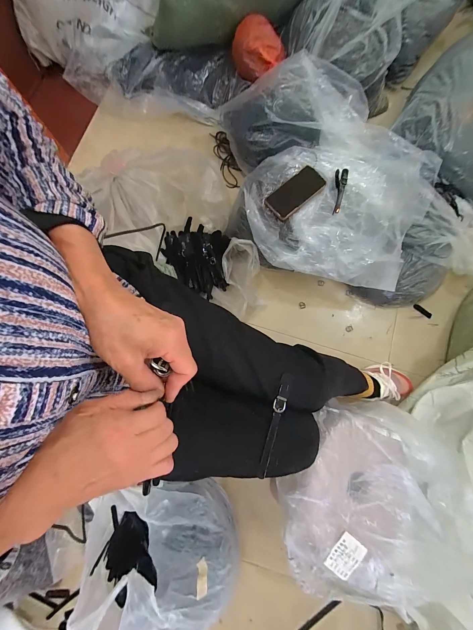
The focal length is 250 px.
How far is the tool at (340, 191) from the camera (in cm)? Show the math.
Opposite edges: (339, 170), (337, 213)
Real size parallel to the image plane: about 11.8 cm
Size in the image = sqrt((339 - 337)^2 + (213 - 170)^2) = 43 px
Distance = focal length * real size / size in the image = 250 * 11.8 / 43 = 68.6 cm
